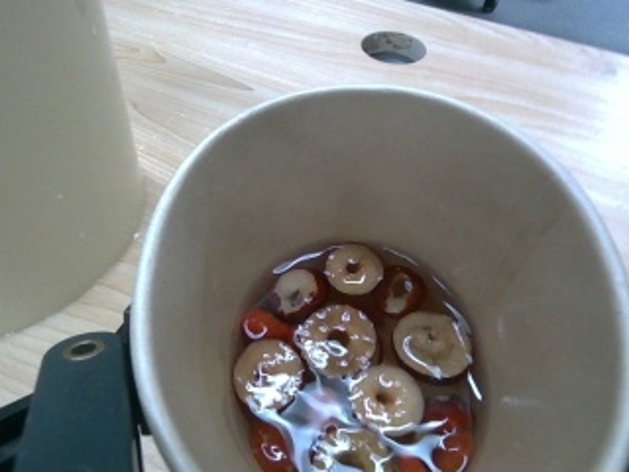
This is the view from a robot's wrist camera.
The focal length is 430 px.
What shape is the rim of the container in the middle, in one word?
Round
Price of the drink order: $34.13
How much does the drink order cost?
$34.13
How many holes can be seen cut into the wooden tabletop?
There is one hole in the tabletop.
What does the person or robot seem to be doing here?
Preparing a fruit drink
What's the distance to point <36, 280> from the camera position (inches)?
It's about 6.3 inches away.
Give an estimate of the distance between point <362, 354> and the paper cup at <382, 256>. In inches, please.
Approximately 1.5 inches.
